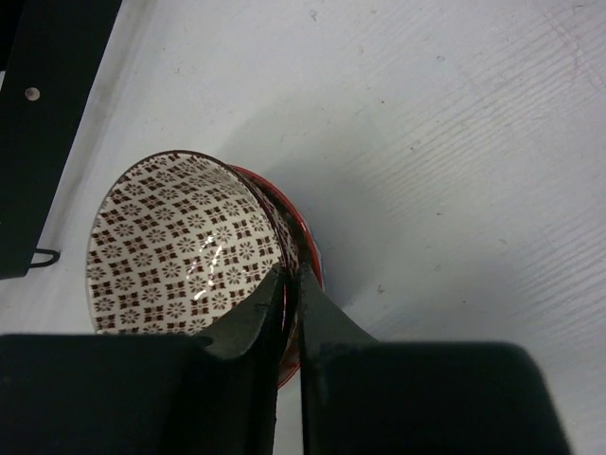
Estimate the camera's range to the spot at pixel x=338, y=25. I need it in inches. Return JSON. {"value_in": 8.1}
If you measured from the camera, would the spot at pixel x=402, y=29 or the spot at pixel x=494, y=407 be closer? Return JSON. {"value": "spot at pixel x=494, y=407"}
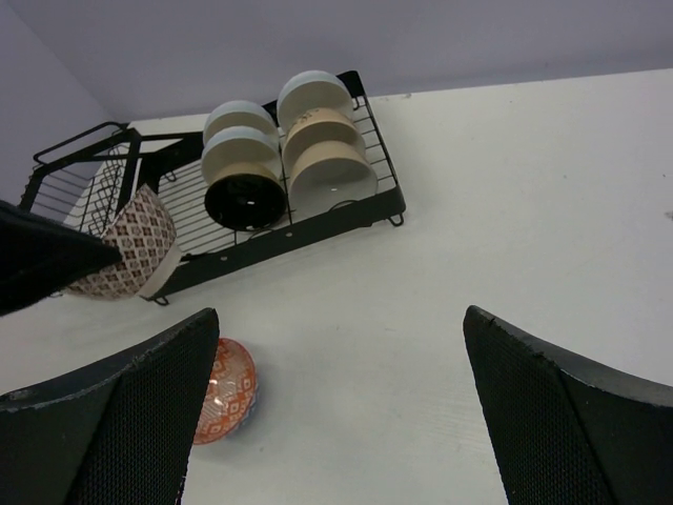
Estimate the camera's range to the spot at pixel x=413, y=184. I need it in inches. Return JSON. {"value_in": 23.1}
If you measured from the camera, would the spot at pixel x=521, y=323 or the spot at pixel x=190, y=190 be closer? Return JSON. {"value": "spot at pixel x=521, y=323"}
